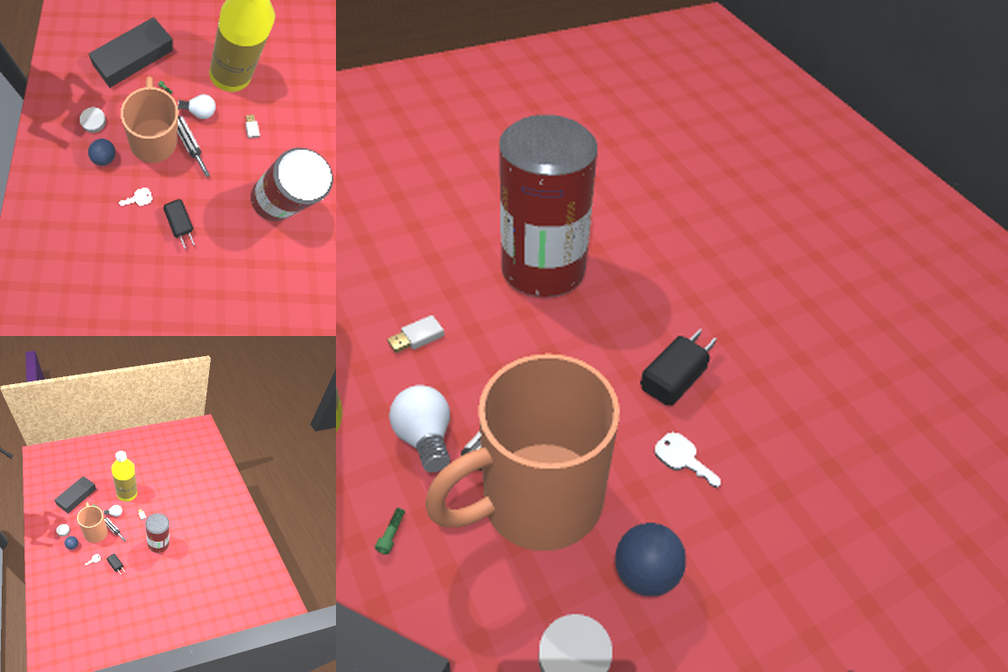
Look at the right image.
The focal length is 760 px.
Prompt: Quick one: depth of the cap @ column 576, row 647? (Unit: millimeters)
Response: roughly 397 millimeters

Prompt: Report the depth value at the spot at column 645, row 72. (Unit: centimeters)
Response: roughly 81.4 centimeters

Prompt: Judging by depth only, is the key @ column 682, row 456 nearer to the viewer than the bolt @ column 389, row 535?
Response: no

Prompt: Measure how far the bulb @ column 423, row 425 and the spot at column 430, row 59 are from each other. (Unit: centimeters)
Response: roughly 48.3 centimeters

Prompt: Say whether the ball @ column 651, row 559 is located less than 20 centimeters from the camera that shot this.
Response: no

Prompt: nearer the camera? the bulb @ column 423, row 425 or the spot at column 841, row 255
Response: the bulb @ column 423, row 425

